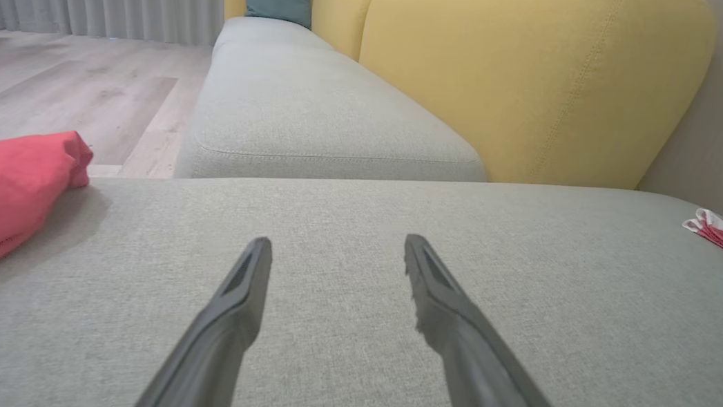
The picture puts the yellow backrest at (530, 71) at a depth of 63.3 cm.
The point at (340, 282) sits 23.1 cm from the camera.
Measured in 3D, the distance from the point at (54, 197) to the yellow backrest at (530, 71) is 70.6 cm.
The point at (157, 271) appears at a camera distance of 21.3 cm.
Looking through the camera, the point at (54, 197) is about 21.8 cm away.
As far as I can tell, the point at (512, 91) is 66.8 cm from the camera.
